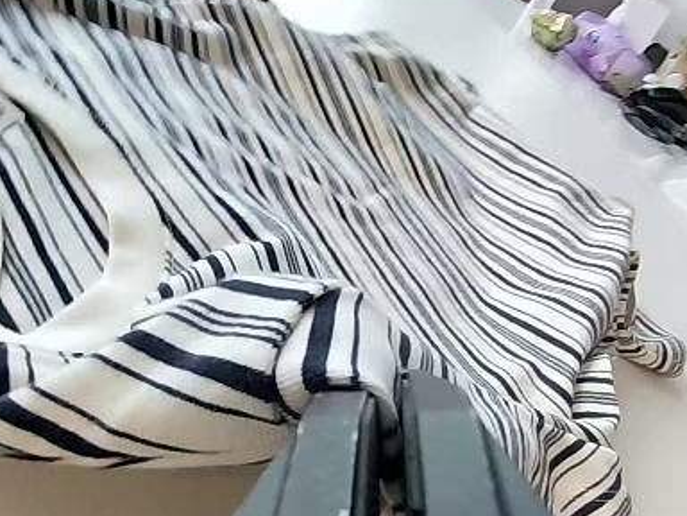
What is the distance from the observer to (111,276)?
0.164 metres

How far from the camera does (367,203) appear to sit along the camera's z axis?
25.9 cm

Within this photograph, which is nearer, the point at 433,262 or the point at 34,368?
the point at 34,368

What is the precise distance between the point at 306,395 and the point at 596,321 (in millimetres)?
206

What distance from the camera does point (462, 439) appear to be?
7.0 cm

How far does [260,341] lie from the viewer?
0.099 meters

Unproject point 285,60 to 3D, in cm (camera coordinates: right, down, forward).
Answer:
(-2.9, -10.2, 31.5)

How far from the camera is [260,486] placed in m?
0.067

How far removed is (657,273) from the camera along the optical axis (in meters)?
0.407

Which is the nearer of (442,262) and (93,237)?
(93,237)

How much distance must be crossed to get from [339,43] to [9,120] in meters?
0.217

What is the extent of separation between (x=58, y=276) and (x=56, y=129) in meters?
0.058

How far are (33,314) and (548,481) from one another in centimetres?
15.9

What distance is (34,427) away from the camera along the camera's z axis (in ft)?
0.341

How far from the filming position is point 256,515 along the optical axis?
63mm

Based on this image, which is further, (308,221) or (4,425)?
(308,221)

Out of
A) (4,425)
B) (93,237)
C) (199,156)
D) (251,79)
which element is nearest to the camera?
(4,425)

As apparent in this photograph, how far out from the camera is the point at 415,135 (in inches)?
13.05

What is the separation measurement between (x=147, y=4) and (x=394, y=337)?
241 mm

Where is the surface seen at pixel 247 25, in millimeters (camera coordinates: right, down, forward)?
(-48, -118, 315)

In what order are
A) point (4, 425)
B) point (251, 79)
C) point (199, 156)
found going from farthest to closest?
1. point (251, 79)
2. point (199, 156)
3. point (4, 425)

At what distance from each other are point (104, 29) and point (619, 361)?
29.3cm

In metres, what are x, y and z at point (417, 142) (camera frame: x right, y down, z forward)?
(0.043, -0.065, 0.324)
